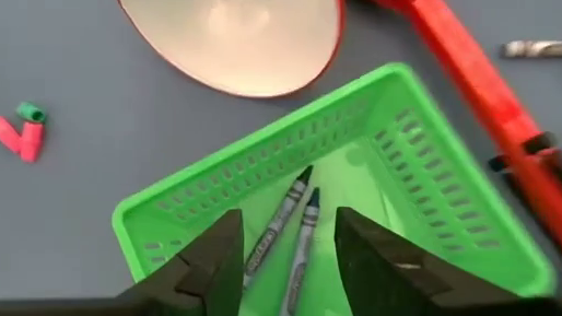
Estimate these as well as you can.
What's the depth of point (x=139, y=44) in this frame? About 23.8cm.
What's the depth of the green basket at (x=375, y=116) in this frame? About 19.7cm.
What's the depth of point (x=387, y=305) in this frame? About 7.3cm.
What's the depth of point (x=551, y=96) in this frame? About 22.5cm.
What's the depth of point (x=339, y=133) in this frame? About 20.3cm.
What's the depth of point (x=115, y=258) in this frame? About 20.2cm.
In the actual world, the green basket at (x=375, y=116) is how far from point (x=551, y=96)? About 11.4cm.
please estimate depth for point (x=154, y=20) About 20.4cm.
